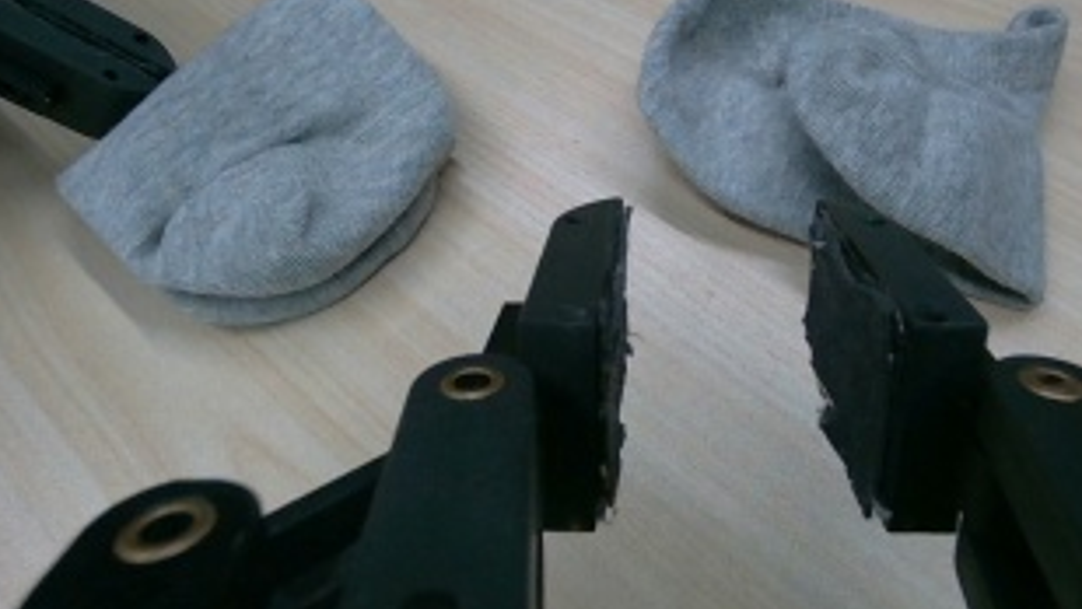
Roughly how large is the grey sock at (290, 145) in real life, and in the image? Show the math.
True size ≈ 7.8 cm
Opposite edges: (143, 278), (402, 44)
Size in pixels = √((402 - 143)² + (278 - 44)²) = 349 px
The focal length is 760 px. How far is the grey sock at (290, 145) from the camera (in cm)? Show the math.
Distance from the camera = focal length · true size / size in pixels = 760 · 7.8 / 349 = 17.0 cm
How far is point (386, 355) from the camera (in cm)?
15.9
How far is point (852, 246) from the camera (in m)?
0.086
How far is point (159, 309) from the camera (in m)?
0.168
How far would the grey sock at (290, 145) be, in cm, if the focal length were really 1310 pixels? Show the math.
Distance from the camera = focal length · true size / size in pixels = 1310 · 7.8 / 349 = 29.3 cm
